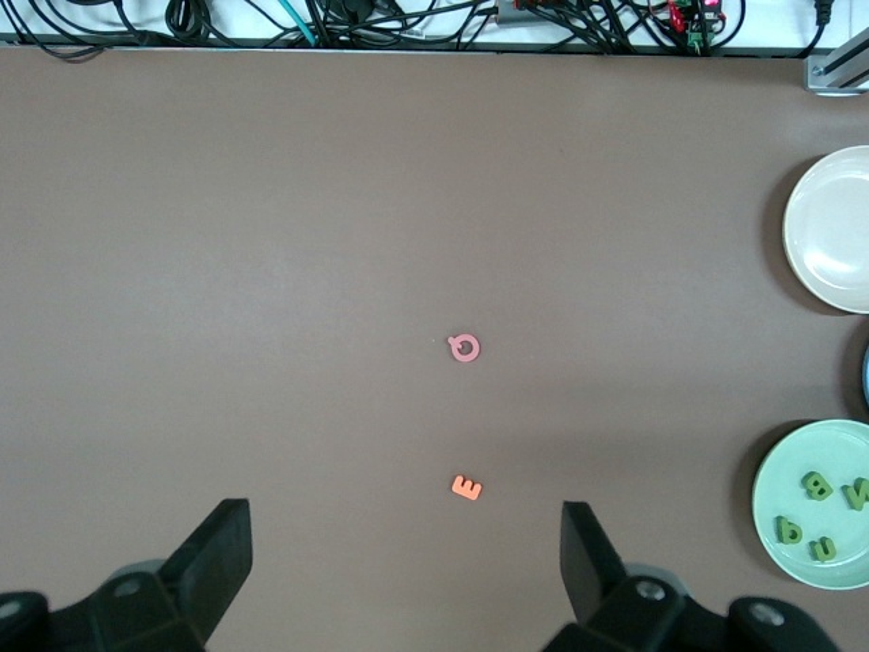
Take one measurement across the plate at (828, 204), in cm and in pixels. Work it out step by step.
Real size ~ 17.3 cm
Edges: (826, 156), (826, 302)
Size in pixels = 302 - 156 = 146 px
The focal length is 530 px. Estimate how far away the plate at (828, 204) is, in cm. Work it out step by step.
Depth = focal length * real size / size in pixels = 530 * 17.3 / 146 = 62.8 cm
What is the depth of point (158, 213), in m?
0.632
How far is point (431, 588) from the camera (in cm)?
63.2
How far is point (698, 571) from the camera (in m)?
0.635
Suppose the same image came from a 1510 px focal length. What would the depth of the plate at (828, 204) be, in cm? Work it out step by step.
Depth = focal length * real size / size in pixels = 1510 * 17.3 / 146 = 178.9 cm
